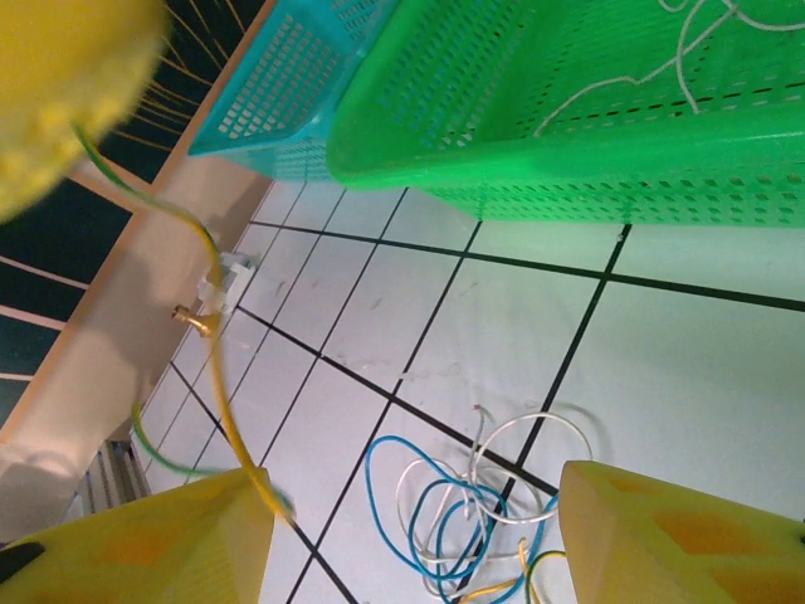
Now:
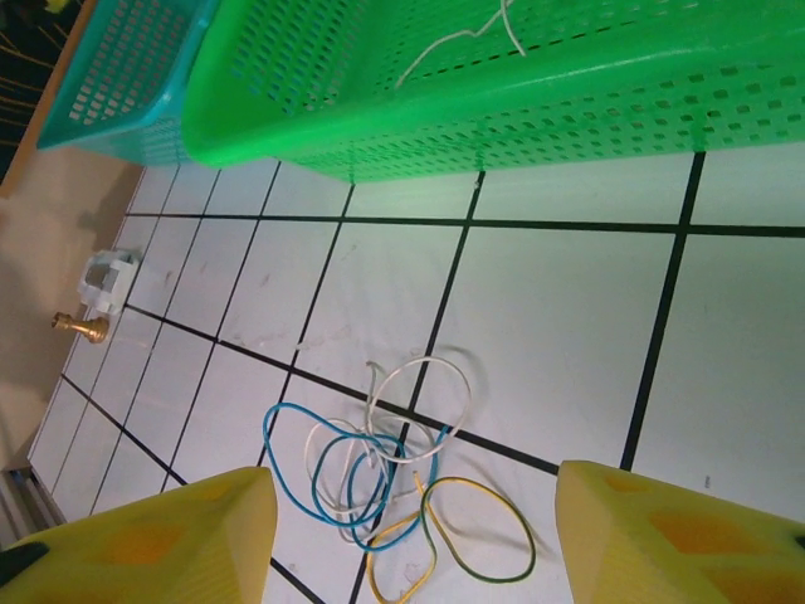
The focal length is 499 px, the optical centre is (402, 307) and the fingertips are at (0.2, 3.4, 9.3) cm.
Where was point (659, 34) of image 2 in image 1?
out of view
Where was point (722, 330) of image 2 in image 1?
out of view
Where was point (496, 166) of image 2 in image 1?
[639, 221]
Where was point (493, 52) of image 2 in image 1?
[655, 101]
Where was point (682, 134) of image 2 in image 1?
out of view
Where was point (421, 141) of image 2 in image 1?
[560, 187]
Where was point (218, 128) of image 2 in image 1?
[360, 153]
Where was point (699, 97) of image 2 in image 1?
out of view
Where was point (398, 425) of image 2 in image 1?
[502, 479]
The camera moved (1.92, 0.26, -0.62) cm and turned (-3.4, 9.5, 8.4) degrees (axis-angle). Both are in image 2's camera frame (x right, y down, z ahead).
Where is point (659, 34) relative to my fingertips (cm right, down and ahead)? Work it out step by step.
In image 1: out of view, so can't triangulate
Depth ≈ 10.5 cm
Right of the camera = (x - centre x) · depth / focal length = (659 - 402) · 10.5 / 499 = 5.4 cm
Down from the camera = (y - centre y) · depth / focal length = (34 - 307) · 10.5 / 499 = -5.7 cm
From the fingertips = (right, down, depth) - fingertips = (5.4, -5.7, 10.5) - (0.2, 3.4, 9.3) = (5.2, -9.1, 1.2) cm
Between the fingers? no
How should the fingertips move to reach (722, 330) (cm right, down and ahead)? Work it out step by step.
In image 1: out of view, so can't triangulate
Depth ≈ 16.7 cm
Right of the camera ≈ 10.9 cm
Down from the camera ≈ 0.8 cm
From the fingertips = (right, down, depth) - fingertips = (10.9, 0.8, 16.7) - (0.2, 3.4, 9.3) = (10.7, -2.6, 7.4) cm
Between the fingers? no
